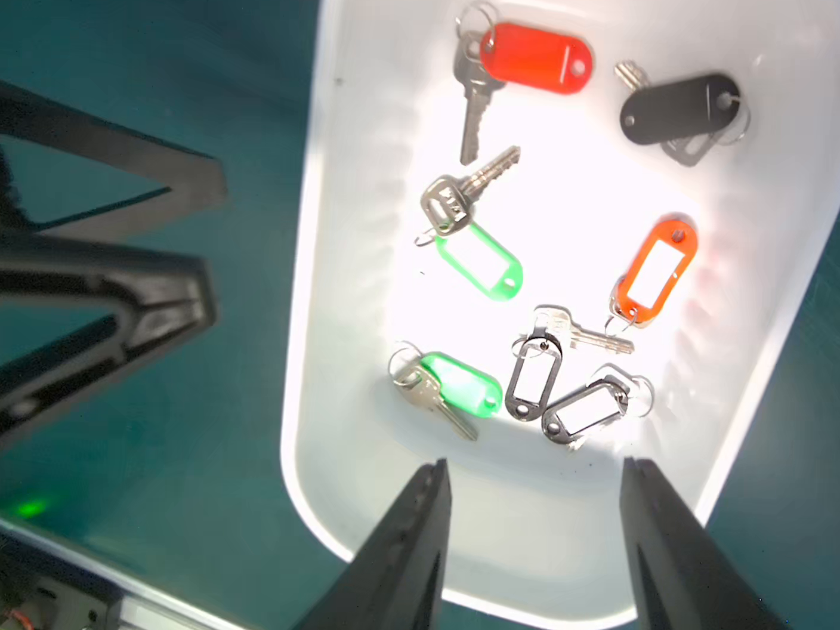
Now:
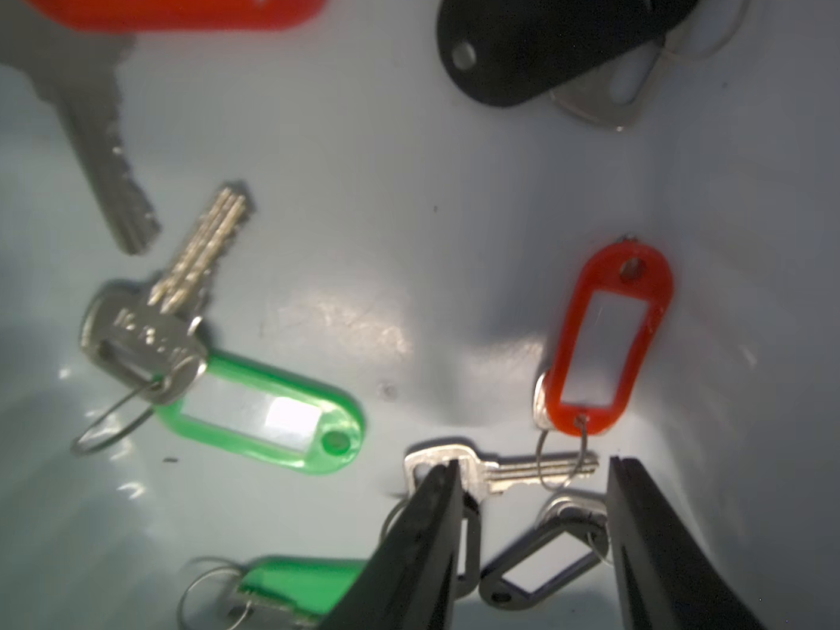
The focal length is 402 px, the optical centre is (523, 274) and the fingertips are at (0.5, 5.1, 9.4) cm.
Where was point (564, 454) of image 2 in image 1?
[617, 338]
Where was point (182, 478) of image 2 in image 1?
[422, 285]
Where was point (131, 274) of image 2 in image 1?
[455, 175]
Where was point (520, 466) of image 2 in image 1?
[591, 336]
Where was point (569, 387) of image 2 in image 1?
[632, 290]
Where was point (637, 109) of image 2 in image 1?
[697, 159]
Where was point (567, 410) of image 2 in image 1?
[628, 303]
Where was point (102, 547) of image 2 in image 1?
[378, 306]
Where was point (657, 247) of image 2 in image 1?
[693, 226]
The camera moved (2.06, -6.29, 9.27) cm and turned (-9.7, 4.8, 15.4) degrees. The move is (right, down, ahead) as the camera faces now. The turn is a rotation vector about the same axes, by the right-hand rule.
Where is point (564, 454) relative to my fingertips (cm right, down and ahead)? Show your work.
In image 1: (617, 338)
Lens distortion: small
Corrected for the turn = (617, 338) rotated by (9.7, -4.8, -15.4) degrees = (586, 248)
Disparity in y = 248 − 454 = -206 px
Pixels from centre = 248 − 274 = -26 px
Depth = (focal length × move down − pixels from centre × move ahead) / disparity = (402 × (-6.29) − (-26) × 9.27) / (-206) = (-2528.58 − (-241.02)) / (-206) = -2287.56 / (-206) = 11.1 cm
Right of the camera ≈ 1.1 cm
Down from the camera ≈ 4.6 cm
Offset = (right, down, depth) − fingertips = (1.1, 4.6, 11.1) − (0.5, 5.1, 9.4) = (0.6, -0.5, 1.7) cm
Would closing now pinch that exact spot? no
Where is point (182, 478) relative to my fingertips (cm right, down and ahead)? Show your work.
In image 1: (422, 285)
Lens distortion: small
Corrected for the turn = (422, 285) rotated by (9.7, -4.8, -15.4) degrees = (383, 249)
Disparity in y = 249 − 478 = -229 px
Pixels from centre = 249 − 274 = -25 px
Depth = (focal length × move down − pixels from centre × move ahead) / disparity = (402 × (-6.29) − (-25) × 9.27) / (-229) = (-2528.58 − (-231.75)) / (-229) = -2296.83 / (-229) = 10.0 cm
Right of the camera ≈ -8.5 cm
Down from the camera ≈ 4.8 cm
Offset = (right, down, depth) − fingertips = (-8.5, 4.8, 10.0) − (0.5, 5.1, 9.4) = (-9.0, -0.3, 0.6) cm
Would closing now pinch that exact spot? no
